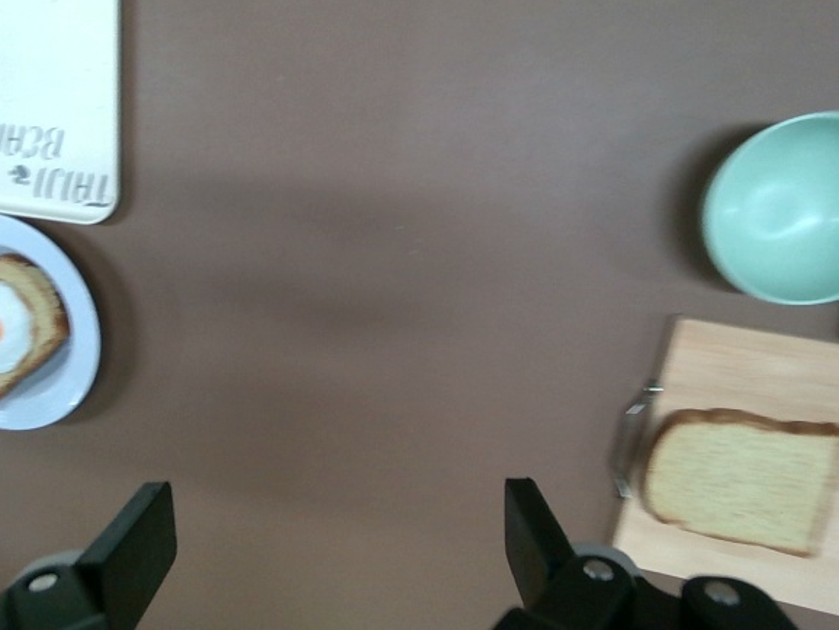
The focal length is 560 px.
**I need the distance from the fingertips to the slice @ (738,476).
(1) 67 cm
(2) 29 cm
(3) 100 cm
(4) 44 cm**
4

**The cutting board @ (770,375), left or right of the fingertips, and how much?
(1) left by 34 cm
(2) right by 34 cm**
2

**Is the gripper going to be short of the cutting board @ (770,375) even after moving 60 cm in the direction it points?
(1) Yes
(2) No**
2

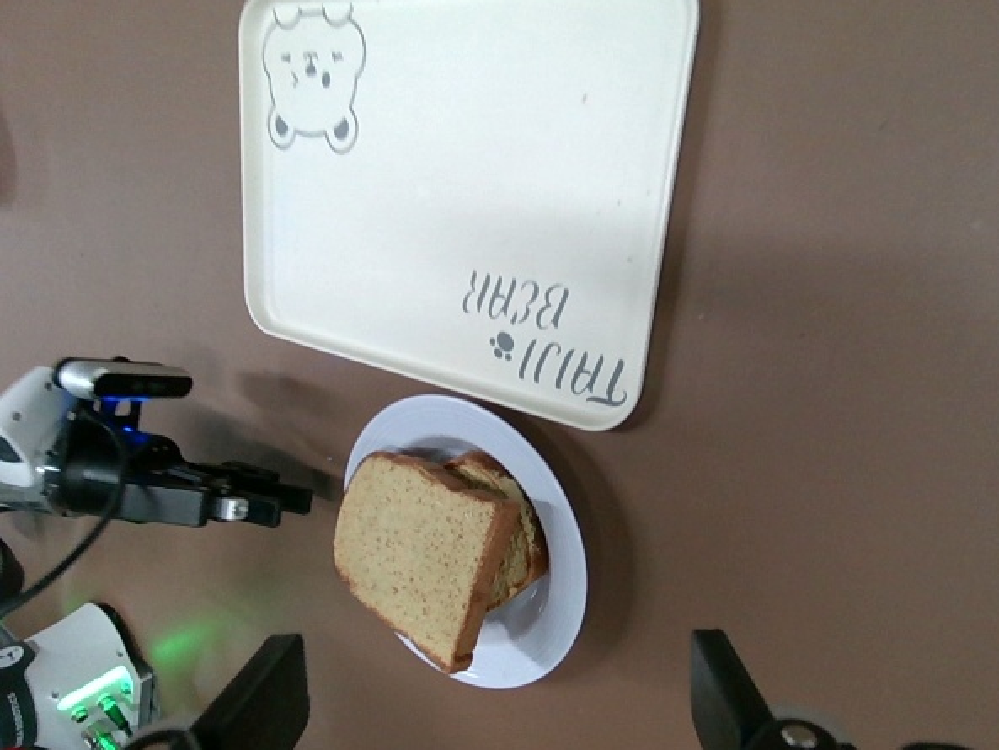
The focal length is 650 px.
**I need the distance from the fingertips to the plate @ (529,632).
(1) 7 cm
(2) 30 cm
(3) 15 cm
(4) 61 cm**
2

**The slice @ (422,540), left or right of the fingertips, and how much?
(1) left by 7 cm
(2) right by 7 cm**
1

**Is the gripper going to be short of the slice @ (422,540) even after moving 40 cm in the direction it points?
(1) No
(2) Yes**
1

